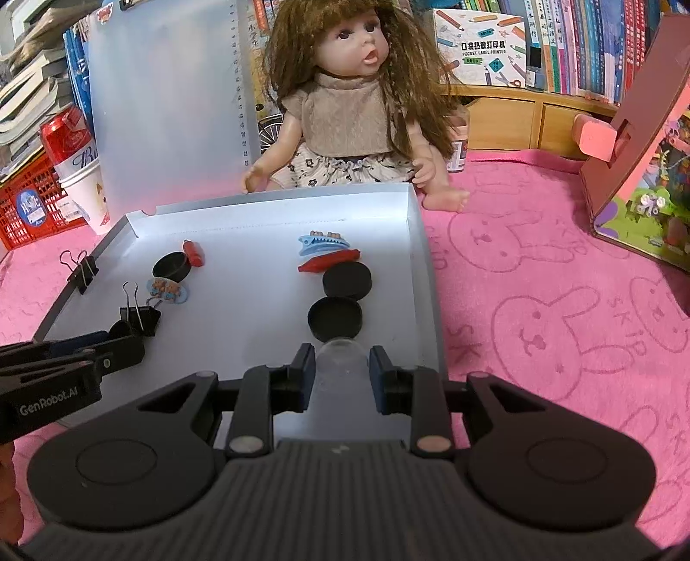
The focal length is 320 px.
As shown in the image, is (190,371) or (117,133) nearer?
(190,371)

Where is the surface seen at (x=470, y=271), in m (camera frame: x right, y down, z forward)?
(0.093, -0.003, 0.220)

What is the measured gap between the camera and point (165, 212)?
286mm

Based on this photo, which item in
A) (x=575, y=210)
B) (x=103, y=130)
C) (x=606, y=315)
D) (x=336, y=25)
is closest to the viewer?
(x=606, y=315)

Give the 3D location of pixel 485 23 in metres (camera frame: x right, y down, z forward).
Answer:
(0.165, -0.288, 0.254)

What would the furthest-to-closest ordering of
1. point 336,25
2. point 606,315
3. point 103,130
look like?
point 103,130 → point 336,25 → point 606,315

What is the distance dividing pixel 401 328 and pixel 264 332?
85 millimetres

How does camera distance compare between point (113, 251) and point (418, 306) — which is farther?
point (113, 251)

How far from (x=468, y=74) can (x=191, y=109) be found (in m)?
0.315

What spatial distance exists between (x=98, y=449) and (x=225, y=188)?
312 mm

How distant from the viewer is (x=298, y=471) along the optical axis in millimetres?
49

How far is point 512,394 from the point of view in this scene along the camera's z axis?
73 millimetres

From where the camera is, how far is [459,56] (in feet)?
0.940

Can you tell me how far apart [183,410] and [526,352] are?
179 mm

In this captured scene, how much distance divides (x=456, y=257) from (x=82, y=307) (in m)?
0.329

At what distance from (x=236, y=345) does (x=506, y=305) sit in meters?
0.177

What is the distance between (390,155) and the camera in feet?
0.974

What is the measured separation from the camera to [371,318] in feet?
0.645

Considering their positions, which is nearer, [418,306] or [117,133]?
[418,306]

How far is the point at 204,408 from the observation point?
0.231 feet

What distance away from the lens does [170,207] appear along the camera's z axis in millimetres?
282

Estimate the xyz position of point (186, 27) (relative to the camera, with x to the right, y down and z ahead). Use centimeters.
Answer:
(-17.0, -27.3, 24.3)

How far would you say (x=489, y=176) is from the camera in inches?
12.54
